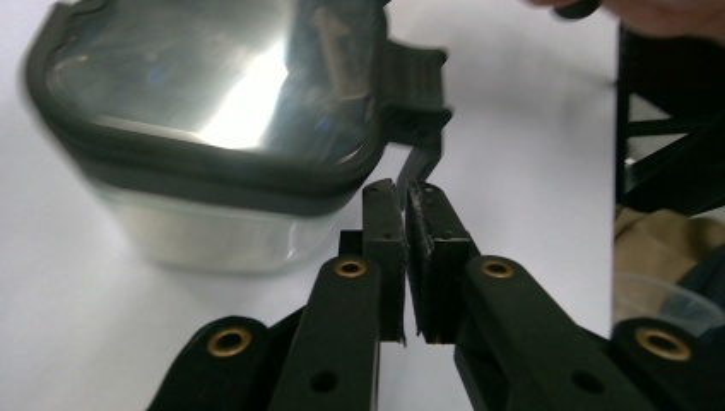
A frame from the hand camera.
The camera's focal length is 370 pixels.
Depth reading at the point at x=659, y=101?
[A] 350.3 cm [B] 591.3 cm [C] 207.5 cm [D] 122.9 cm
D
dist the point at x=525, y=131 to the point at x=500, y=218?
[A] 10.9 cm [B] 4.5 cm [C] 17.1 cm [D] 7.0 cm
D
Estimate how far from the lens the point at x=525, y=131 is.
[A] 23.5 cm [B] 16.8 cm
A
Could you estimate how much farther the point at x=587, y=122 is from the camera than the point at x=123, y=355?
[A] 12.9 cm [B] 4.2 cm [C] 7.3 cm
A
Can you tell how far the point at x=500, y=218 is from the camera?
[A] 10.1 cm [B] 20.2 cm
B
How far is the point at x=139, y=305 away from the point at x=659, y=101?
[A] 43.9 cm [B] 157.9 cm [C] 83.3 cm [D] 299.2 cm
B
